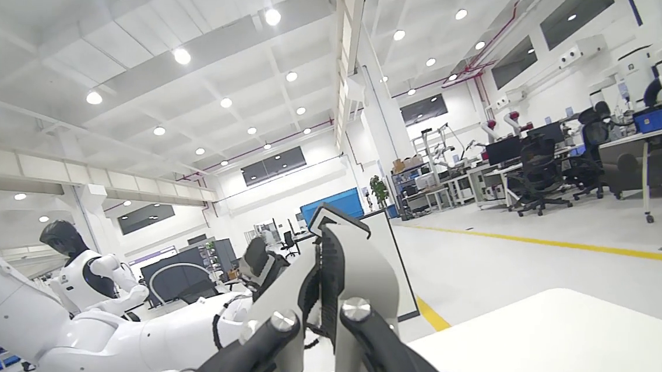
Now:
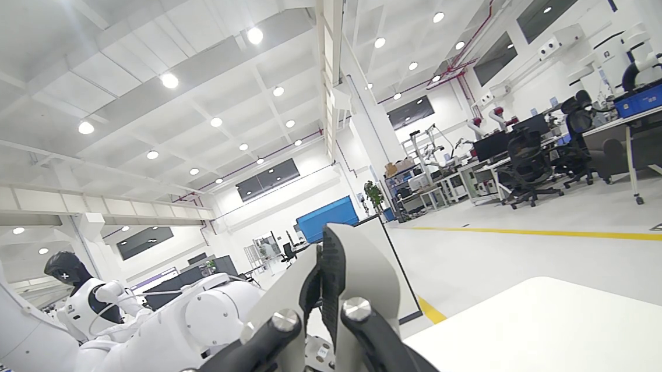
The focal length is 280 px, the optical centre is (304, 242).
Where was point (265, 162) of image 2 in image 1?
[272, 148]
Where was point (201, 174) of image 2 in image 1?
[207, 155]
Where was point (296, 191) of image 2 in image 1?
[302, 180]
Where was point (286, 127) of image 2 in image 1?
[296, 114]
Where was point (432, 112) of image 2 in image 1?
[445, 111]
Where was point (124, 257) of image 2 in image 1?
[124, 232]
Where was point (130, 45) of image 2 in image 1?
[144, 16]
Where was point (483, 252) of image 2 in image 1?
[486, 257]
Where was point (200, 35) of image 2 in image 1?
[217, 11]
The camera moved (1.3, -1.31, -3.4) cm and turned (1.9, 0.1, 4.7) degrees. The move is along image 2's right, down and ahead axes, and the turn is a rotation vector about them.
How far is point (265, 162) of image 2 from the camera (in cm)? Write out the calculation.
Same point in image 1: (272, 148)
Lens distortion: small
Corrected for the turn = (272, 148) rotated by (-1.9, -0.1, -4.7) degrees = (265, 161)
Disparity in y = 161 - 162 = -1 px, too small to triangulate
Depth: about 720.3 cm
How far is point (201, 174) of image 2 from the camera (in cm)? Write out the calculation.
Same point in image 1: (207, 155)
Lens distortion: small
Corrected for the turn = (207, 155) rotated by (-1.9, -0.1, -4.7) degrees = (201, 173)
Disparity in y = 173 - 174 = -1 px, too small to triangulate
Depth: about 711.2 cm
